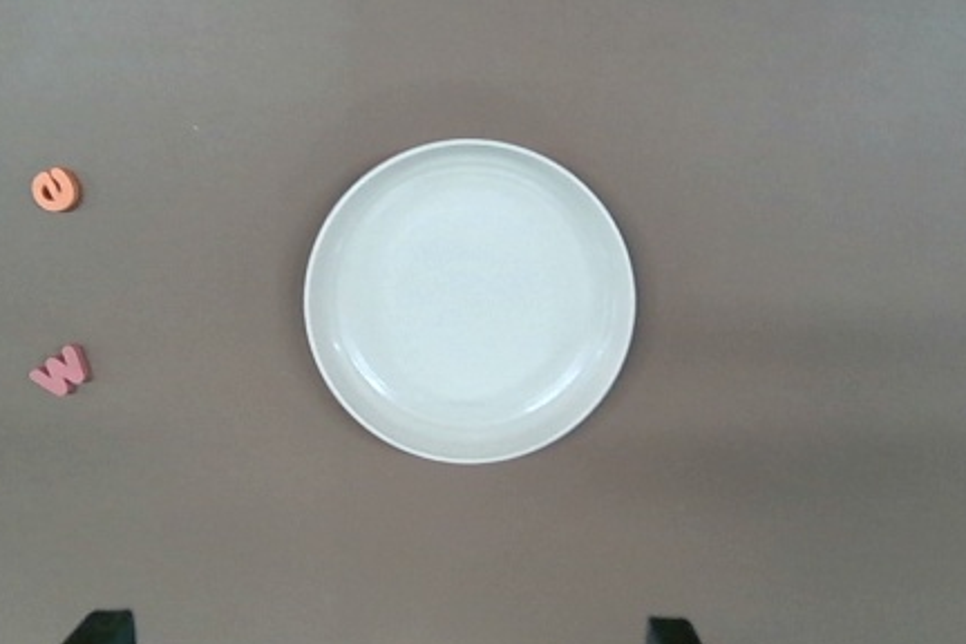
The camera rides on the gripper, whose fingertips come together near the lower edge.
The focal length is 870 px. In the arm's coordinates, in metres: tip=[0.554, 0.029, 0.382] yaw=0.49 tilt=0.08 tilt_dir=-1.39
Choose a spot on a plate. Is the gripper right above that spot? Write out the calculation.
Plate: pixel (472, 273)
Where the gripper would land: (445, 300)
Error right in the picture ≈ 0.017 m
Error up in the picture ≈ 0.016 m
Picture right, in the arm's axes = (cos(yaw), sin(yaw)) = (cos(0.49), sin(0.49)) = (0.882, 0.471)
Picture up, in the arm's axes = (-sin(yaw), cos(yaw)) = (-0.471, 0.882)
Move = error right × picture right + error up × picture up = 0.017 × (0.882, 0.471) + 0.016 × (-0.471, 0.882) = (0.007, 0.022) m
Goal = tip + move = (0.554, 0.029) + (0.007, 0.022) = (0.561, 0.051) m
Distance to move = √(0.007² + 0.022²) = 0.023 m
Lined up (within 0.02 m)? 0.023 ≥ 0.02, so no
